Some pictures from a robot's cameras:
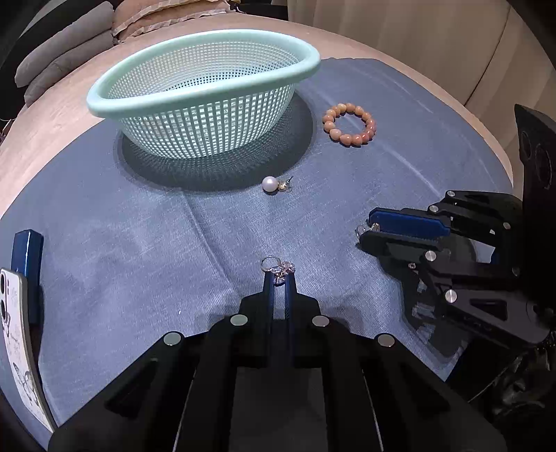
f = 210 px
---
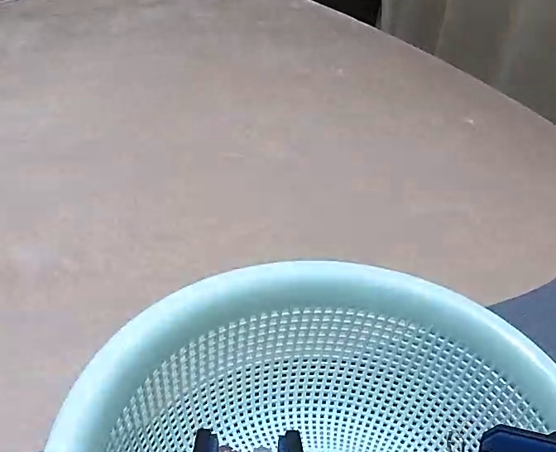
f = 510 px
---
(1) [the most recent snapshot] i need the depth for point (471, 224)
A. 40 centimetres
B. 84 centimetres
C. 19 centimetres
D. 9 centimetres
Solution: A
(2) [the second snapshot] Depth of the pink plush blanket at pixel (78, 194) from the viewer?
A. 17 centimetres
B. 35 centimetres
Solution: B
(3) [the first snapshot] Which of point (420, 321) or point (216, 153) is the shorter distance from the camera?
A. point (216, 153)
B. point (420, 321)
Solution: B
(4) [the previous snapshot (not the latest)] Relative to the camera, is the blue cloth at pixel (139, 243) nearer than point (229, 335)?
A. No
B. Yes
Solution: A
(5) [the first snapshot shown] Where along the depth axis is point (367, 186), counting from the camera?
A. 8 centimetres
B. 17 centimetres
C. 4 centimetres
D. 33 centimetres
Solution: B
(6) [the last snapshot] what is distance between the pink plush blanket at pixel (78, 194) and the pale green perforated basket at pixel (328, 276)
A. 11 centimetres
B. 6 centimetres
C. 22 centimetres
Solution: C
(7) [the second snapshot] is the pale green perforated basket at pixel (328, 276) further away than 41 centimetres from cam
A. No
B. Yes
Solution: A
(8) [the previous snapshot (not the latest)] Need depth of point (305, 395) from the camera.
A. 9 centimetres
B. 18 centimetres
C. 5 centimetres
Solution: A
